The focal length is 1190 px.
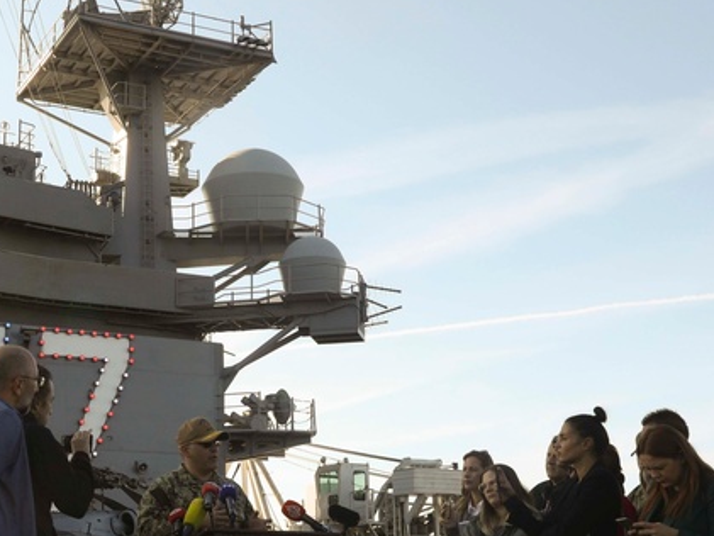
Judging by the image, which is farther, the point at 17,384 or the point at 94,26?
the point at 94,26

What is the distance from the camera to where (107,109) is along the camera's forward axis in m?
30.3

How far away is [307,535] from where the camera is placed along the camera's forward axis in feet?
19.3

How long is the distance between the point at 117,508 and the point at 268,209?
12.6m

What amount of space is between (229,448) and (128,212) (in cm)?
637

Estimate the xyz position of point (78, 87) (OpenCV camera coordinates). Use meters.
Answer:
(-7.43, -4.82, 31.48)

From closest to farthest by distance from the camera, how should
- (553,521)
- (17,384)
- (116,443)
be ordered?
1. (17,384)
2. (553,521)
3. (116,443)

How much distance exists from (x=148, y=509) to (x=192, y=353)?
673 inches

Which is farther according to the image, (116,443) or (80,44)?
(80,44)

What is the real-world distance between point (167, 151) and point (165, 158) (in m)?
0.39

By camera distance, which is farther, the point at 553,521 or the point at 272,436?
the point at 272,436

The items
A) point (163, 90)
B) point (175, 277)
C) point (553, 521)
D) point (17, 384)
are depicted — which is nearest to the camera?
point (17, 384)

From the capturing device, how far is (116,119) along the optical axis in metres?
30.3

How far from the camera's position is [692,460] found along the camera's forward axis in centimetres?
611

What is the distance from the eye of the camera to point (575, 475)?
273 inches

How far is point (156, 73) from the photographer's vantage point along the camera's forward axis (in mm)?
30431

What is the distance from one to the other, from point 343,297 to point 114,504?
1118cm

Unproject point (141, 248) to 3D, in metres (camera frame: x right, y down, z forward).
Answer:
(-5.31, -0.49, 28.94)

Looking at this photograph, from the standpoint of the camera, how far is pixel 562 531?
6293 millimetres

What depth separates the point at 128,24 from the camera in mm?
28988

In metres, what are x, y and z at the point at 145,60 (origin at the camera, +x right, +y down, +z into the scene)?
(-5.34, -5.19, 29.83)

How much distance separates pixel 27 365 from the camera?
190 inches

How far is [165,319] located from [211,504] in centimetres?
2020
